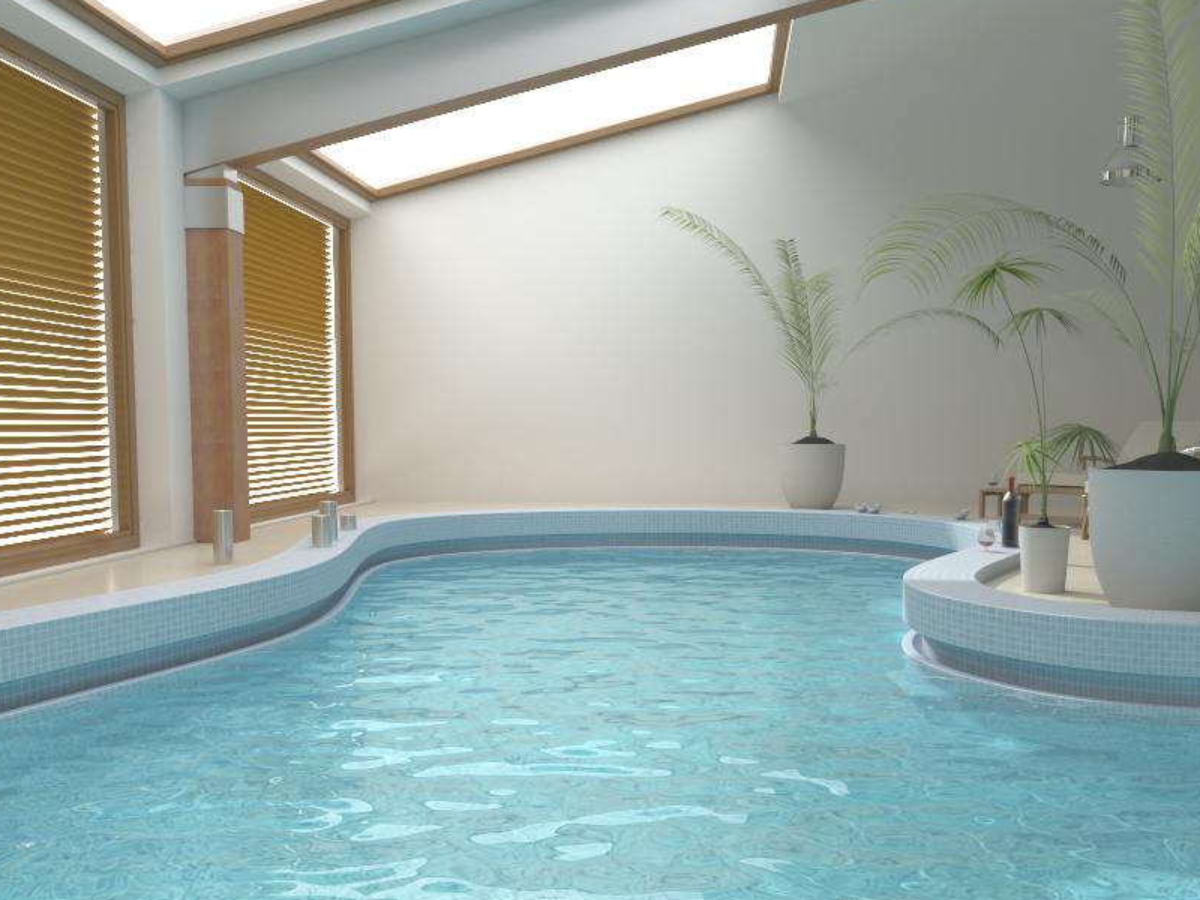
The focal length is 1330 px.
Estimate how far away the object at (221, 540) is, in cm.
800.9
